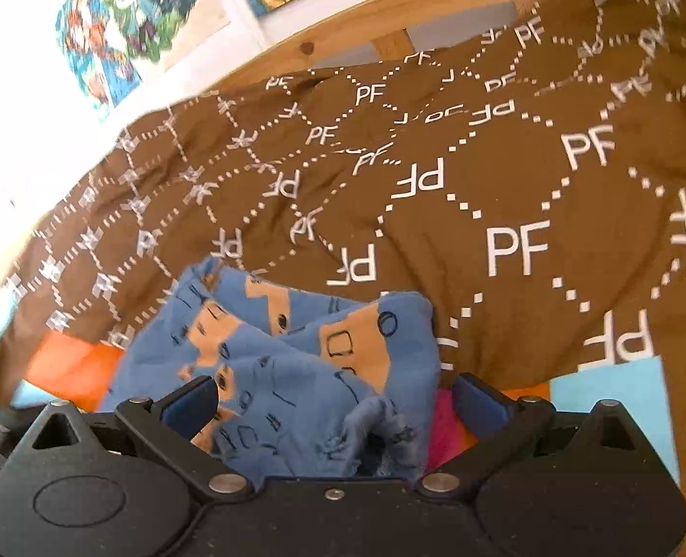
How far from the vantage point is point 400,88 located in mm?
353

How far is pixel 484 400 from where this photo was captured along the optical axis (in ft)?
0.33

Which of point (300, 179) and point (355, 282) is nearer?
point (355, 282)

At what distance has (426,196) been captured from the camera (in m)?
0.20

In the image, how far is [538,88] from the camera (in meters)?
0.22

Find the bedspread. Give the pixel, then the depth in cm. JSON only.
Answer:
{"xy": [501, 190], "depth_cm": 17.3}

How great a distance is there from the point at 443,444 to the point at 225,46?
653 millimetres

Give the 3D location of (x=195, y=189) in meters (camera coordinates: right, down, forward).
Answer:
(-0.155, -0.094, 0.351)

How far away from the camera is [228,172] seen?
14.44 inches

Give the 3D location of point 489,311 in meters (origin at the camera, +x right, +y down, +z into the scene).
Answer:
(0.069, 0.015, 0.159)

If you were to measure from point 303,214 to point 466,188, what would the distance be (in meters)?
0.14

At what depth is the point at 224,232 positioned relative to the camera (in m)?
0.32

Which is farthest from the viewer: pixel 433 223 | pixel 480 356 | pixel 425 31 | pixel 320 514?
pixel 425 31

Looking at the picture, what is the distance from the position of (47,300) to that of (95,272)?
79 mm

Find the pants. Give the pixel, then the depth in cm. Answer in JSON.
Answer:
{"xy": [282, 374], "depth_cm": 15.0}

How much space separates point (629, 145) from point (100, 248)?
0.48 meters

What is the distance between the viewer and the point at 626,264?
0.13 m

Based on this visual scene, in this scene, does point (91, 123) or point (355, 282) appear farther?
point (91, 123)

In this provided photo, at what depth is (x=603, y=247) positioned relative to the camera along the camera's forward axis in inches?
5.36
